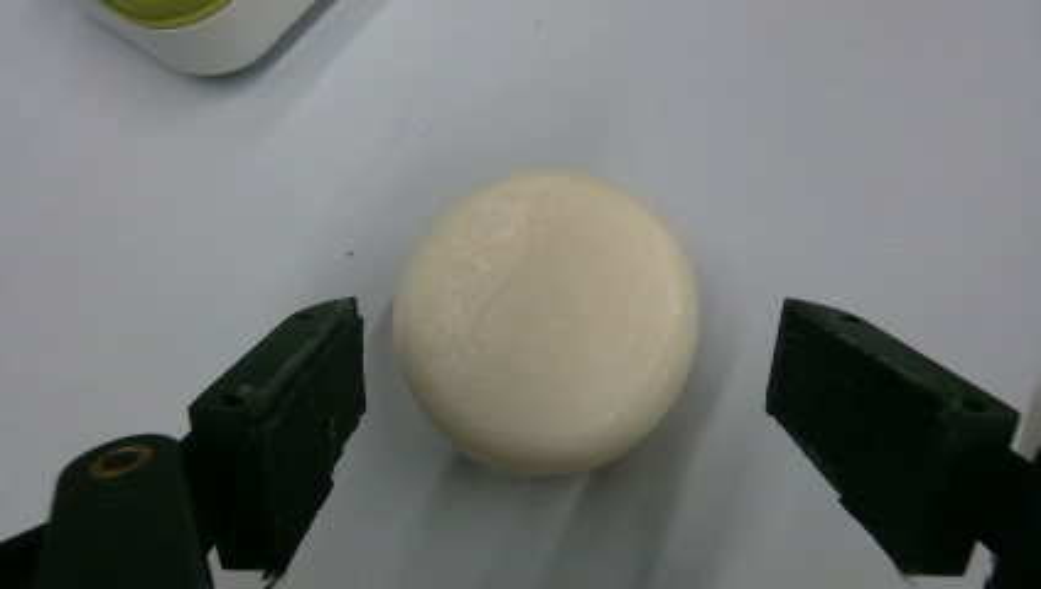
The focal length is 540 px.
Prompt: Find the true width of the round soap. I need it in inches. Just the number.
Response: 2.5

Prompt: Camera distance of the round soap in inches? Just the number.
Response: 4.2

